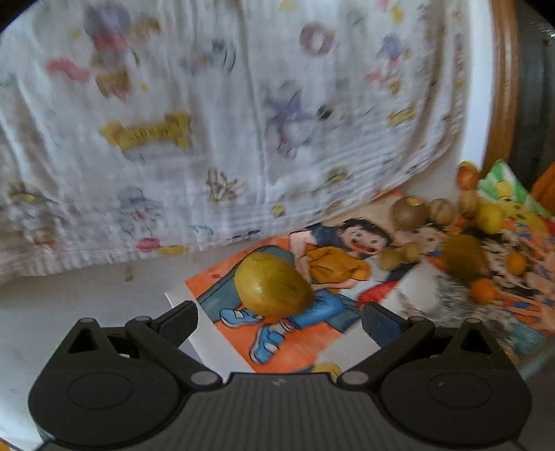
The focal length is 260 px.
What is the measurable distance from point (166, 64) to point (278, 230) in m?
0.205

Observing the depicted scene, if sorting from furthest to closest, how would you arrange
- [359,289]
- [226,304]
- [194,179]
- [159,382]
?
[359,289]
[226,304]
[194,179]
[159,382]

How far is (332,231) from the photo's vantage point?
0.344m

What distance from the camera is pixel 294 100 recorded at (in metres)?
0.211

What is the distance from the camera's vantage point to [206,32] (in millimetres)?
145

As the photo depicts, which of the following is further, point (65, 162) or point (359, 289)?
point (359, 289)

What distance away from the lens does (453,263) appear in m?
0.259

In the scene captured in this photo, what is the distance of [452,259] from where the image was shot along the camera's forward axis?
26.0 cm

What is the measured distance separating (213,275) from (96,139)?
0.179 m

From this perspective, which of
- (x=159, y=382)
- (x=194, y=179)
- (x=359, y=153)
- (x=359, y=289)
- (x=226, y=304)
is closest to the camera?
(x=159, y=382)

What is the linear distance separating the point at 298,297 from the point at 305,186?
11.5 cm

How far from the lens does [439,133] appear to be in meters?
0.379

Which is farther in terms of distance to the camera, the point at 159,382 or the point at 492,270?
the point at 492,270

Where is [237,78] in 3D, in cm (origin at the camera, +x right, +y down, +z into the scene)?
(-3.4, -13.2, 17.8)

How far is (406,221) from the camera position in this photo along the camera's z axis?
339 millimetres

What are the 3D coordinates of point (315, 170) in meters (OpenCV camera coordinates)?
(0.037, -0.074, 0.260)

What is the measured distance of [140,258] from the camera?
8.79 inches

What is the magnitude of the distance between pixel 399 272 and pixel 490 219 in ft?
0.782

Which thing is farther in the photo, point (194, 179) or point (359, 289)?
point (359, 289)

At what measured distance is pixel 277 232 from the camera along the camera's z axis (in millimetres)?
292

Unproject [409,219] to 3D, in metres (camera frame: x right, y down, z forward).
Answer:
(0.187, -0.031, 0.336)

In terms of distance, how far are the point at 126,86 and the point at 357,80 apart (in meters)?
0.225

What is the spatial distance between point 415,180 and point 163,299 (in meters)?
0.488
